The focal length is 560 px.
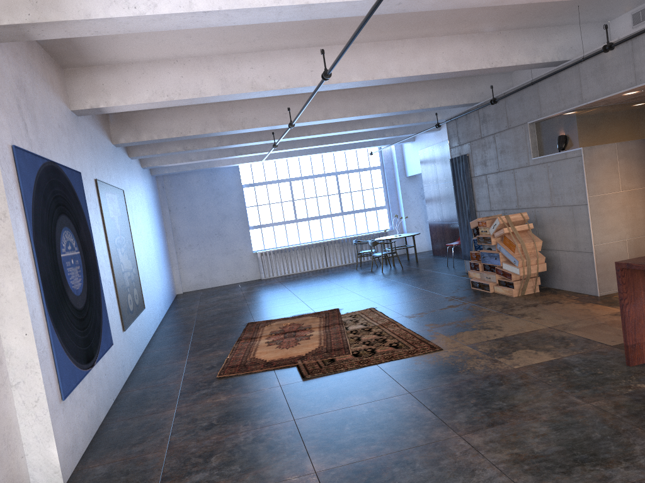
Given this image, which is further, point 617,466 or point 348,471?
point 348,471

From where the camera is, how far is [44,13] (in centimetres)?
405

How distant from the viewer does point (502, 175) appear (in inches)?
397

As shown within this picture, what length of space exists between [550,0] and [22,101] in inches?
195

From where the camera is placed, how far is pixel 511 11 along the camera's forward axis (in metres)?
7.12

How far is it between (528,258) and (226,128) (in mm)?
5609

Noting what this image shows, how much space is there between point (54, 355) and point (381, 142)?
13.1 metres

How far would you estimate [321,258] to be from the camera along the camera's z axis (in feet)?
58.2

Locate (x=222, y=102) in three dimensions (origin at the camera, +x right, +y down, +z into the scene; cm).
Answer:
(-219, -268, 988)

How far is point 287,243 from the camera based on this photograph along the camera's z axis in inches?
700

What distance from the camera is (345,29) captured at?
687cm

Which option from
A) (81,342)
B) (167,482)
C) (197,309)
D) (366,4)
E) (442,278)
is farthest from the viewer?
(197,309)

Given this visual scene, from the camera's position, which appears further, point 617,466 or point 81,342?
point 81,342

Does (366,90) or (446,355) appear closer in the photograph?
(446,355)

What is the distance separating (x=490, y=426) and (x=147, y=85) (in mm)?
5627

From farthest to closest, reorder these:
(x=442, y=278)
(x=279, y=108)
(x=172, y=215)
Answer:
(x=172, y=215) → (x=442, y=278) → (x=279, y=108)

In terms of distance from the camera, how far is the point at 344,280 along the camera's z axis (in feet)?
45.9

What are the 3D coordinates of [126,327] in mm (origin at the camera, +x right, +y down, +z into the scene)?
(-3094, 1047, 7847)

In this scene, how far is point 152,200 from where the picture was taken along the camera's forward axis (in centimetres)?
1426

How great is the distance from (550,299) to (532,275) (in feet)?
2.26

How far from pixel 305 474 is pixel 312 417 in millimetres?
1065

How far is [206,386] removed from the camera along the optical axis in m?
6.47

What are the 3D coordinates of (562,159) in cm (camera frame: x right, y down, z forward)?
(323, -141, 832)
